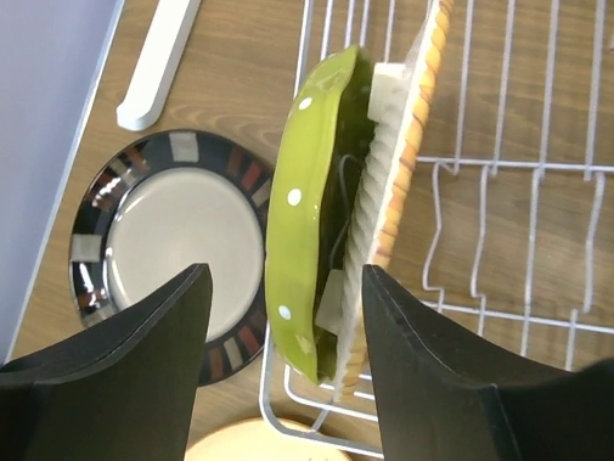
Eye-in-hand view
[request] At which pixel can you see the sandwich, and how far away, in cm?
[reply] I don't see a sandwich.
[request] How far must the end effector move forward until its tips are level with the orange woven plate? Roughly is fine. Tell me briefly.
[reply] About 4 cm along the axis.
